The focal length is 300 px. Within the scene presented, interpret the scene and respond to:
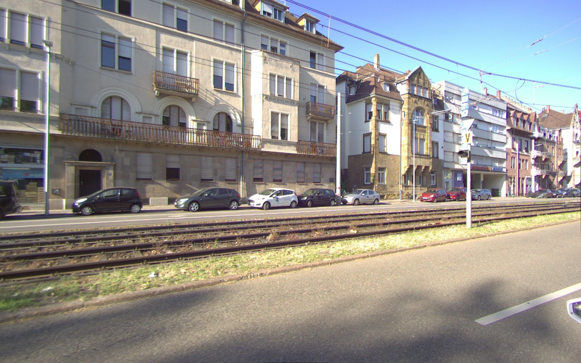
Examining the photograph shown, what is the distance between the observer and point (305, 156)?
1145 inches

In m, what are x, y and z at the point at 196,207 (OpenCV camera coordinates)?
(-6.31, 1.46, 19.51)

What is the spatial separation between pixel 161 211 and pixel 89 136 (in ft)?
24.6

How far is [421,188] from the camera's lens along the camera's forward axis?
39240mm

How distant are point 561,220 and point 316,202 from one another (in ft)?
53.2

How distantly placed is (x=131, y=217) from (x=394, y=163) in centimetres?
3064

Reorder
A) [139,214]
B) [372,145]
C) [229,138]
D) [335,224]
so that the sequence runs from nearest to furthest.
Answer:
[335,224] → [139,214] → [229,138] → [372,145]

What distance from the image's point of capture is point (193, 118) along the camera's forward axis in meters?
23.1

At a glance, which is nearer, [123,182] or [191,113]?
[123,182]

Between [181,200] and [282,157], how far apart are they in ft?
37.5

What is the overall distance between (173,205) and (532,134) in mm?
68585

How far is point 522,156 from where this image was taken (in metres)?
58.2

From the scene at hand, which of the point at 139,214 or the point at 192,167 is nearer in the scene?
the point at 139,214

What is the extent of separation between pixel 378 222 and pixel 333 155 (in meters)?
19.4

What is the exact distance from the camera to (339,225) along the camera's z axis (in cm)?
1070

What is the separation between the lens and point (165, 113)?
22.4 metres

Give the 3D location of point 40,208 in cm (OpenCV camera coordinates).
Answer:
(-1484, 140, 1751)

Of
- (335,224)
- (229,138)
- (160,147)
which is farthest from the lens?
(229,138)

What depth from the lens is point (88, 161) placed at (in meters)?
19.2

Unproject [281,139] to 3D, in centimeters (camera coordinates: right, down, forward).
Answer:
(-104, -382, 2678)

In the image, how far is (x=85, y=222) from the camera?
11.5 meters

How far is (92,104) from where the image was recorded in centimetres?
1949

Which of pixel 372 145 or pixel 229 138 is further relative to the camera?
pixel 372 145
